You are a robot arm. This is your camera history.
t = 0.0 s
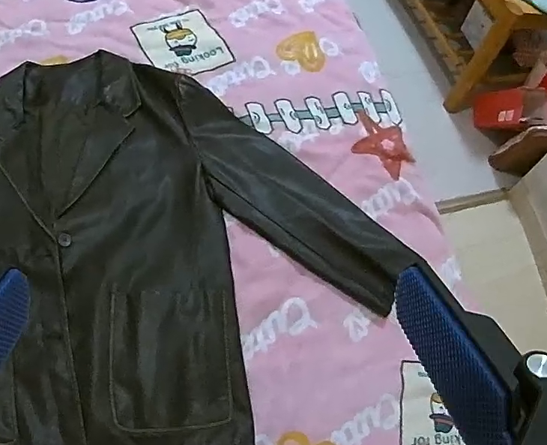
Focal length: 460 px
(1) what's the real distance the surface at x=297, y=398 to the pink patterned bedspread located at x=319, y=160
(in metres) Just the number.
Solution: 0.427
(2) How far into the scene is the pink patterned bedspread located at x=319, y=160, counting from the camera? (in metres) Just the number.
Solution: 0.866
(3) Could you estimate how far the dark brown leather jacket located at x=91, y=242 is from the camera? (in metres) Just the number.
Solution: 0.721
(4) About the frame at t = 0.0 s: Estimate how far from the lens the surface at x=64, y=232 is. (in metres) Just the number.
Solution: 0.714
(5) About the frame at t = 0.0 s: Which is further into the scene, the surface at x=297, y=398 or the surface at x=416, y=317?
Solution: surface at x=297, y=398
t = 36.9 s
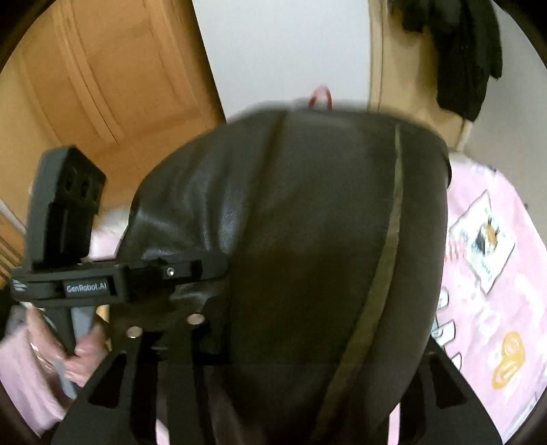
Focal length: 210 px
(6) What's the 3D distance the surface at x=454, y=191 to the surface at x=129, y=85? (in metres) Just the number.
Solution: 1.223
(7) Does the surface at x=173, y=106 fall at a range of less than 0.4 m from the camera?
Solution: no
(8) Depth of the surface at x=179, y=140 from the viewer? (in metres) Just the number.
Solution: 0.925
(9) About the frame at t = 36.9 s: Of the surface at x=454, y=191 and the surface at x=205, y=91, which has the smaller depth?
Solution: surface at x=454, y=191
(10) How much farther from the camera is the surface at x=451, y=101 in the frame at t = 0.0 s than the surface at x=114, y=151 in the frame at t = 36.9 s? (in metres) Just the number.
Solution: 0.701
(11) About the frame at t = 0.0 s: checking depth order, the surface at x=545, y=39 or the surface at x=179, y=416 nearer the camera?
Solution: surface at x=179, y=416
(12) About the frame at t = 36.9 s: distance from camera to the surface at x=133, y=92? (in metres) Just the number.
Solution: 0.648
